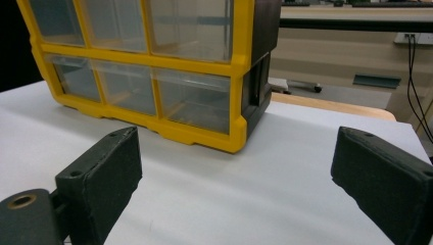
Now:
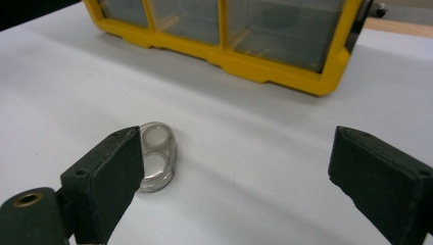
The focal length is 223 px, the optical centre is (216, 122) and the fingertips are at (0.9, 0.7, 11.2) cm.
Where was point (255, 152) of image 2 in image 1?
[174, 201]
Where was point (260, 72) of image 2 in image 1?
[188, 136]
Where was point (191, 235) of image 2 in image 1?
out of view
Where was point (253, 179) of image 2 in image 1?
[168, 223]
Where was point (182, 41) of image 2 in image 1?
[128, 112]
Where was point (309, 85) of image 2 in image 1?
[223, 144]
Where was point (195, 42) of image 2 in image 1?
[139, 113]
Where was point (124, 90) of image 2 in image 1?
[68, 153]
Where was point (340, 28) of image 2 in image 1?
[231, 102]
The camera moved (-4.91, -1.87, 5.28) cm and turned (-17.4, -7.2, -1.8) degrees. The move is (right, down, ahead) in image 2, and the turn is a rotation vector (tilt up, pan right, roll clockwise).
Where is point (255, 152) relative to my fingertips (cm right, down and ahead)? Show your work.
Match in image 1: (174, 201)
Lens distortion: small
Without the rotation = (174, 201) rotated by (17.4, 7.2, 1.8) degrees = (203, 129)
Parallax in x = 203 - 255 = -52 px
Pixels from centre = 203 - 216 = -13 px
Depth = (focal length · move right - pixels from centre · move ahead) / parallax = (223 · (-4.91) - (-13) · 5.28) / (-52) = (-1094.93 - (-68.64)) / (-52) = -1026.29 / (-52) = 19.7 cm
Right of the camera = (x - centre x) · depth / focal length = (255 - 216) · 19.7 / 223 = 3.4 cm
Down from the camera = (y - centre y) · depth / focal length = (152 - 122) · 19.7 / 223 = 2.7 cm
From the fingertips = (right, down, depth) - fingertips = (3.4, 2.7, 19.7) - (0.9, 0.7, 11.2) = (2.5, 2.0, 8.5) cm
Is that point where the fingertips would close? no
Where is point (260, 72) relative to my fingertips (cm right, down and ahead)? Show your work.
Match in image 1: (188, 136)
Lens distortion: small
Without the rotation = (188, 136) rotated by (17.4, 7.2, 1.8) degrees = (217, 67)
Parallax in x = 217 - 260 = -43 px
Pixels from centre = 217 - 216 = 1 px
Depth = (focal length · move right - pixels from centre · move ahead) / parallax = (223 · (-4.91) - 1 · 5.28) / (-43) = (-1094.93 - 5.28) / (-43) = -1100.21 / (-43) = 25.6 cm
Right of the camera ≈ 5.2 cm
Down from the camera ≈ -5.7 cm
From the fingertips = (right, down, depth) - fingertips = (5.2, -5.7, 25.6) - (0.9, 0.7, 11.2) = (4.3, -6.4, 14.4) cm
Is that point where the fingertips would close? no
